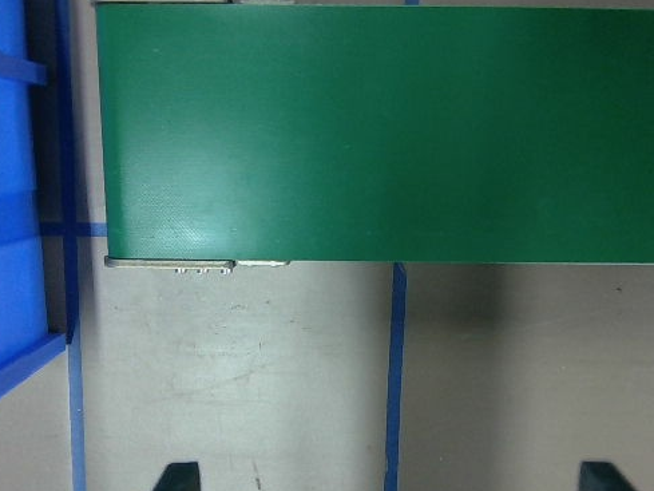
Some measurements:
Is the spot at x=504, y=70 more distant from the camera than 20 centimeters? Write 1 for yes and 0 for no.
1
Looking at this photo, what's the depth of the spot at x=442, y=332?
46 centimeters
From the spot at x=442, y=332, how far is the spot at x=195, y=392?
19 centimeters
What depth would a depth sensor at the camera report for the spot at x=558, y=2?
42 centimeters
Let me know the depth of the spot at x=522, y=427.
47 centimeters
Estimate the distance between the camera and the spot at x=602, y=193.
37 centimeters
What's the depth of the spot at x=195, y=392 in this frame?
47 centimeters
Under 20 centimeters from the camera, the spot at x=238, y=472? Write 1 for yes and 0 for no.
0
